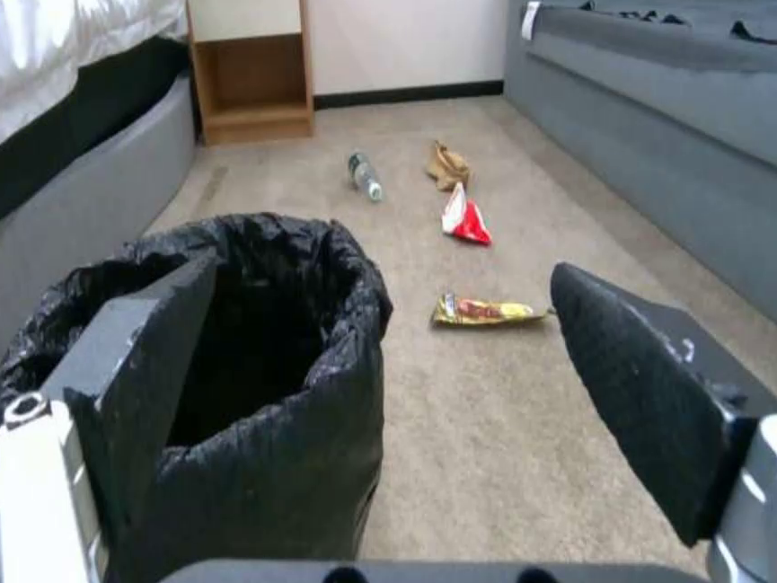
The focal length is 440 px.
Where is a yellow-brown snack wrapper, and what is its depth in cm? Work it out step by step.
Pixel: (483, 310)
Edges: (435, 308), (531, 321)
Size in pixels = √((531 − 435)² + (321 − 308)²) = 97 px
True size ≈ 16.8 cm
Depth = focal length × true size / size in pixels = 440 × 16.8 / 97 = 76.2 cm
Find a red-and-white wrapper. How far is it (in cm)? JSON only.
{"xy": [464, 219], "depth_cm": 101.2}
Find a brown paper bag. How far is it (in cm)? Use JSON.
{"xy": [447, 165], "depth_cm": 120.0}
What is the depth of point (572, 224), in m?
1.01
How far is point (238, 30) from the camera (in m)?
1.47
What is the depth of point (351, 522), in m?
0.31
